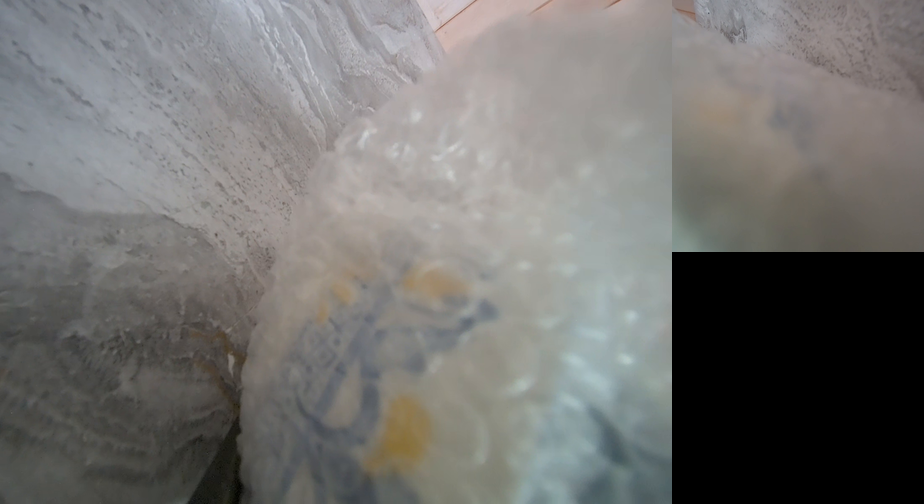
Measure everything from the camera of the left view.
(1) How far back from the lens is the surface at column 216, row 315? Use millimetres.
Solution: 99
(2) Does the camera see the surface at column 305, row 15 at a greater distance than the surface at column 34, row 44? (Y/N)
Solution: Y
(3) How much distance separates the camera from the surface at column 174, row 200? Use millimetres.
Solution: 93
